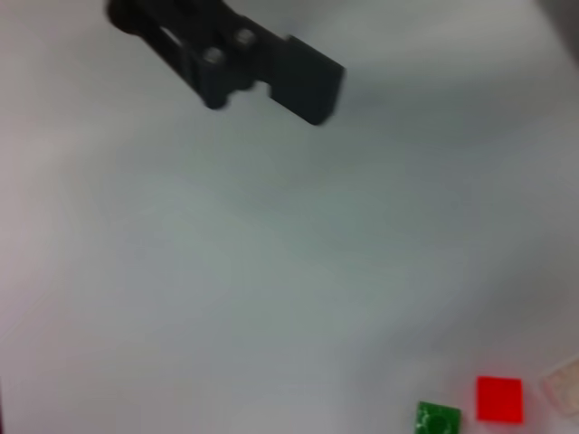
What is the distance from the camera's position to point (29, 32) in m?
0.345

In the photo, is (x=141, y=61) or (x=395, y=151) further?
(x=141, y=61)

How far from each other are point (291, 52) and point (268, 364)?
0.457 ft

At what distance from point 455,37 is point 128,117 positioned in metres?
0.180

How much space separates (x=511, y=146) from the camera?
0.266 meters

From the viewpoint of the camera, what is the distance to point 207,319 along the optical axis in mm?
255

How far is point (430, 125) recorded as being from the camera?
27.8 centimetres

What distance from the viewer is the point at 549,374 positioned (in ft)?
0.738

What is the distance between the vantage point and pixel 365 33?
0.977ft

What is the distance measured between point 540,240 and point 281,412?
0.137 meters

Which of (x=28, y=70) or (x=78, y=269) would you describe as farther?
(x=28, y=70)

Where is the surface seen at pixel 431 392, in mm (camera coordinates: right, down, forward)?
(57, 73, 230)

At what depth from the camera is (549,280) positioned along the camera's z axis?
23.9cm

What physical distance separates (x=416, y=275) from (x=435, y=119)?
0.083m

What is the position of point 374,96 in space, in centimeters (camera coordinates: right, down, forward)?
(4.2, -6.4, 28.7)

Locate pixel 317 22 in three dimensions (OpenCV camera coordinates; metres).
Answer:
(0.013, -0.110, 0.307)

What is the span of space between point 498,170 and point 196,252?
0.492 ft

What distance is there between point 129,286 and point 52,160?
0.305 feet

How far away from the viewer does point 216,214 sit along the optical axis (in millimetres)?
272

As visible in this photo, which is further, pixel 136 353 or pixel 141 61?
pixel 141 61

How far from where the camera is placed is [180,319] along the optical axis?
256 mm
